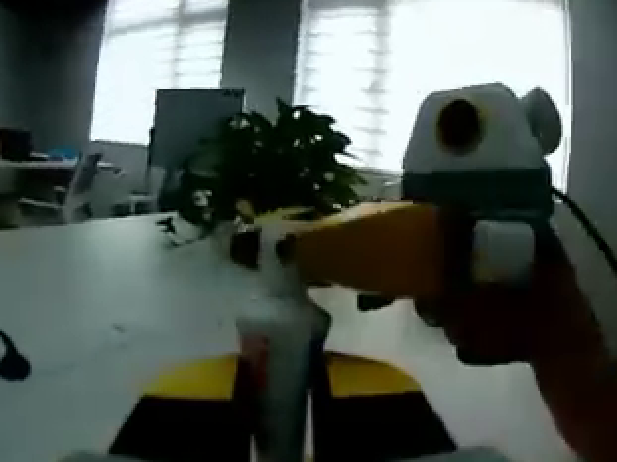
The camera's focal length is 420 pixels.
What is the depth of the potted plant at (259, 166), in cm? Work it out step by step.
True span ~ 39.7 cm
Edge pixels: (178, 184), (345, 149)
Apparent span = sqrt((345 - 178)**2 + (184 - 149)**2) = 171 px
Distance from the camera = focal length * true span / apparent span = 420 * 39.7 / 171 = 97.5 cm
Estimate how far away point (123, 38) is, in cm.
380.7
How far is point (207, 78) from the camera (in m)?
3.210
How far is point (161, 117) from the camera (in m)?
3.097
